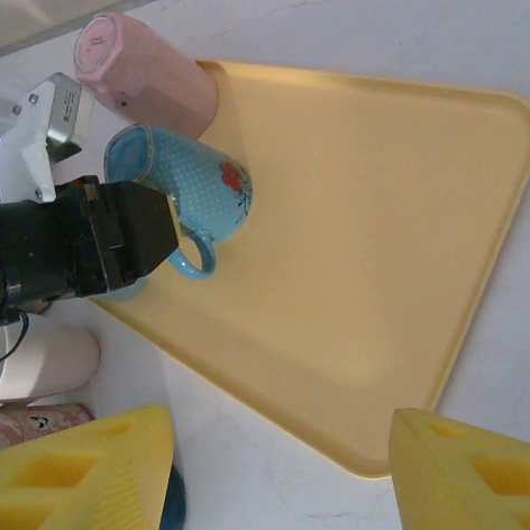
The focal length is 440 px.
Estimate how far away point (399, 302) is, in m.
0.303
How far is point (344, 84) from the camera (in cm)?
35.4
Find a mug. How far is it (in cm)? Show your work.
Pixel: (208, 185)
Edge pixels: (136, 125), (226, 239)
Apparent size = sqrt((226 - 136)^2 + (239 - 125)^2) = 145 px
Real size: about 11.2 cm
Distance = focal length * real size / apparent size = 440 * 11.2 / 145 = 34.0 cm
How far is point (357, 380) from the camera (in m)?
0.307
